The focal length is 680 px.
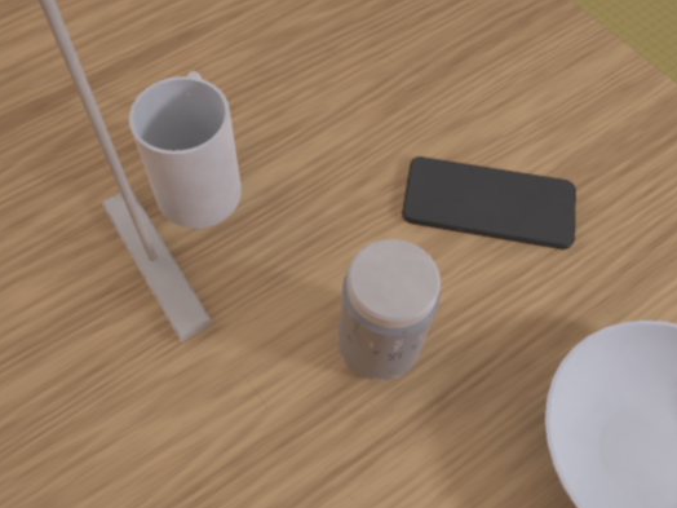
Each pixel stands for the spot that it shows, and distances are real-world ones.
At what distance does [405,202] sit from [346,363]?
0.167 metres

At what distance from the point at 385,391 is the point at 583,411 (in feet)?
0.504

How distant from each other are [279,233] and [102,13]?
0.352 meters

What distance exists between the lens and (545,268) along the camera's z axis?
61.5cm

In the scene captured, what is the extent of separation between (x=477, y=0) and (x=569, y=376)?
452 millimetres

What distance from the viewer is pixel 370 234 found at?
625 mm

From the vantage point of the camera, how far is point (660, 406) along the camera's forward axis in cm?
55.3

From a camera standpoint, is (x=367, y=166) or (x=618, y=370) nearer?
(x=618, y=370)

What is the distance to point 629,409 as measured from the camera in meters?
0.551

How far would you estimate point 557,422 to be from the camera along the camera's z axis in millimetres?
522

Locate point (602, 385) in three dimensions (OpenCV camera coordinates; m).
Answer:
(0.209, 0.105, 0.553)

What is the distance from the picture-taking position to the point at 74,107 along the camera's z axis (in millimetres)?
686

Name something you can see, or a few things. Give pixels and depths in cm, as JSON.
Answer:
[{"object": "jar", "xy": [386, 308], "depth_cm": 45.8}, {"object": "mug", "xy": [191, 173], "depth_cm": 55.0}, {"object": "phone", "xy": [490, 202], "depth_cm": 63.8}]

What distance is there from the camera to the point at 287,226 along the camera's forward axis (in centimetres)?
62.6

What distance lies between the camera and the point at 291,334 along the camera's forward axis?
0.574 m

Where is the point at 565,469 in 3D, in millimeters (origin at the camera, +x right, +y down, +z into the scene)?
(164, 157, 506)
